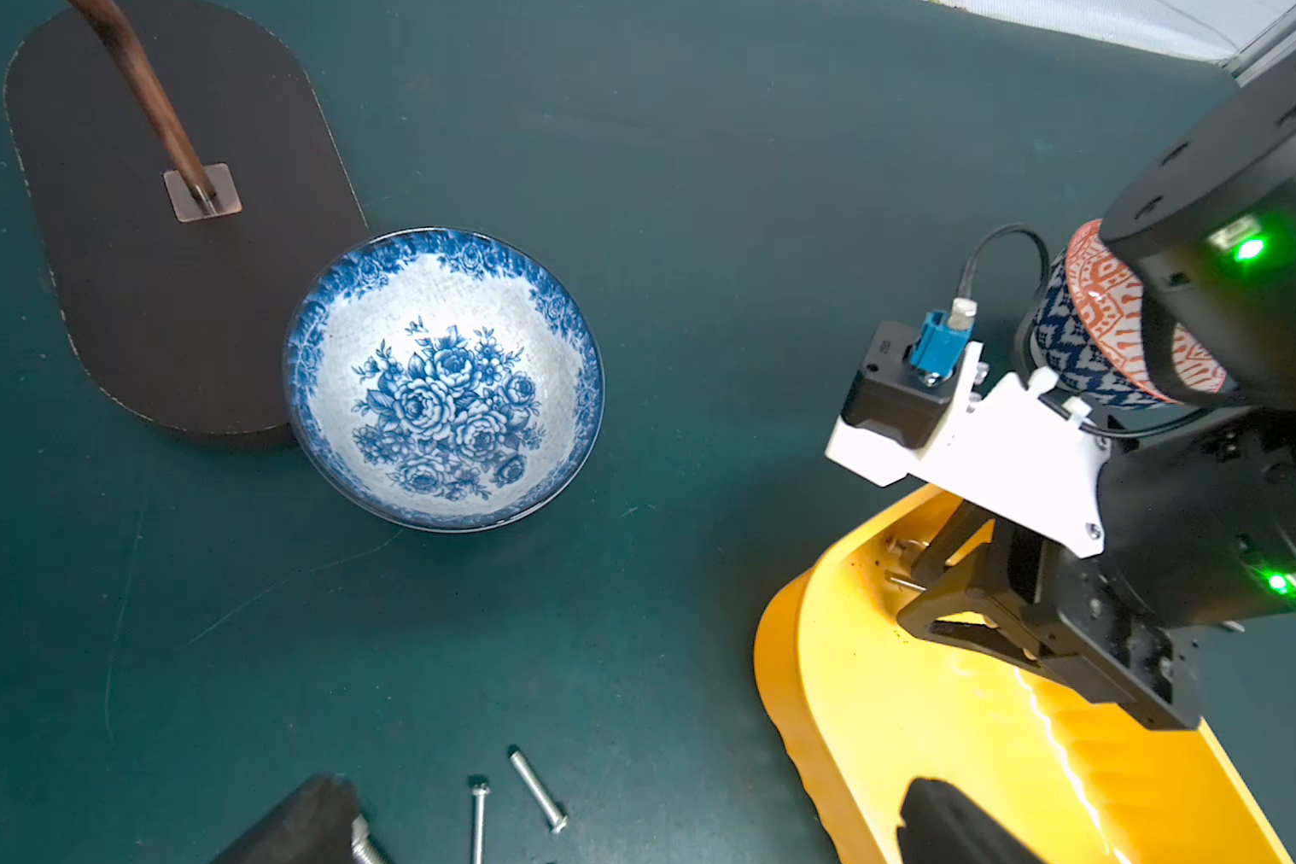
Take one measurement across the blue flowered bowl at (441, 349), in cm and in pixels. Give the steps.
Actual size ≈ 11.3 cm
Opposite edges: (286, 380), (602, 380)
Size in the image = 602 - 286 = 316 px
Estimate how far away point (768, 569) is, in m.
0.286
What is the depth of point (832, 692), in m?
0.272
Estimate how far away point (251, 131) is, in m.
0.263
